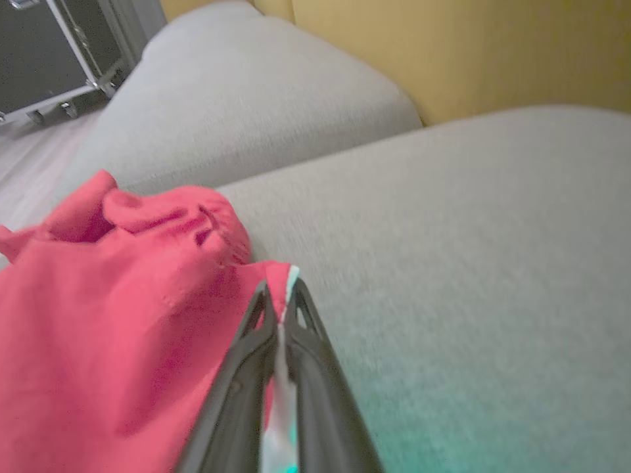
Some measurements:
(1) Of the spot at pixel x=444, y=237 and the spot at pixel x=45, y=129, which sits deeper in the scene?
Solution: spot at pixel x=45, y=129
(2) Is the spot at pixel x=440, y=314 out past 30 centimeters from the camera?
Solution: No.
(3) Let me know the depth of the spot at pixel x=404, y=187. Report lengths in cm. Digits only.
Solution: 23.6
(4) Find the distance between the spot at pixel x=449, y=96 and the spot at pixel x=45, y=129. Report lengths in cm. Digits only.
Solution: 254.0
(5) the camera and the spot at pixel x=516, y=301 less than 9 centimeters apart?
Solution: No.
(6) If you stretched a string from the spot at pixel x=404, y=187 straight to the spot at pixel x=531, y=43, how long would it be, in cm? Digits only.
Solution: 29.2
